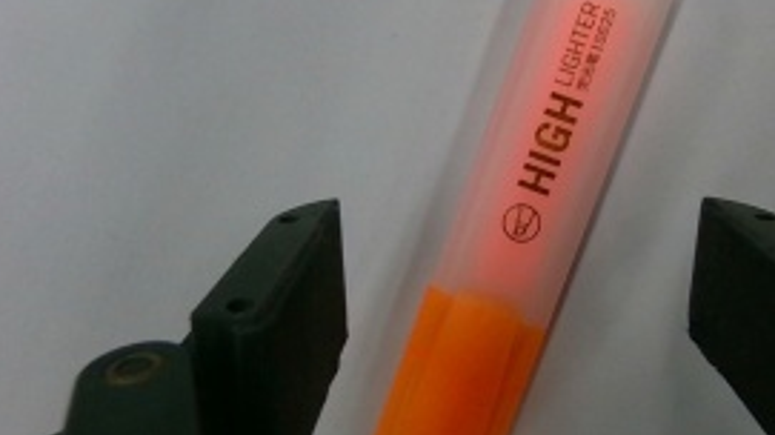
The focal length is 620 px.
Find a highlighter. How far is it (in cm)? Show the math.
Pixel: (596, 12)
Opposite edges: (467, 182), (587, 228)
Apparent span = √((587 - 467)² + (228 - 182)²) = 129 px
Physical span ≈ 2.5 cm
Depth = focal length · physical span / apparent span = 620 · 2.5 / 129 = 12.0 cm
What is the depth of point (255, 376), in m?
0.065
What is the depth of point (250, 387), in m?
0.065
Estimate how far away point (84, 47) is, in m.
0.139
